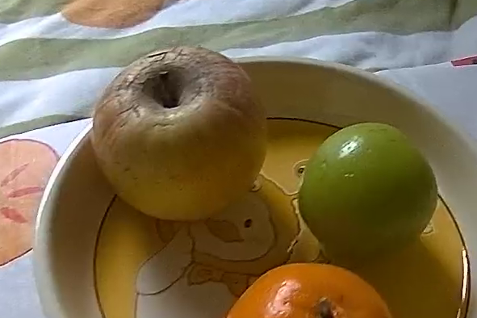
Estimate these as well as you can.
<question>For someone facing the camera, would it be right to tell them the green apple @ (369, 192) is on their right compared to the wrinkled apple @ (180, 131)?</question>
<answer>no</answer>
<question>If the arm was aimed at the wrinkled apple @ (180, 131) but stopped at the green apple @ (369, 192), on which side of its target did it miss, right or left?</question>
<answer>right</answer>
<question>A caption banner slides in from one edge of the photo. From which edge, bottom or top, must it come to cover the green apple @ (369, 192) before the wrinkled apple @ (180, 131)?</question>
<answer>bottom</answer>
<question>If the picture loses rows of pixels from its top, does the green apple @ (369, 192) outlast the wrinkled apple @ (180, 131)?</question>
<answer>yes</answer>
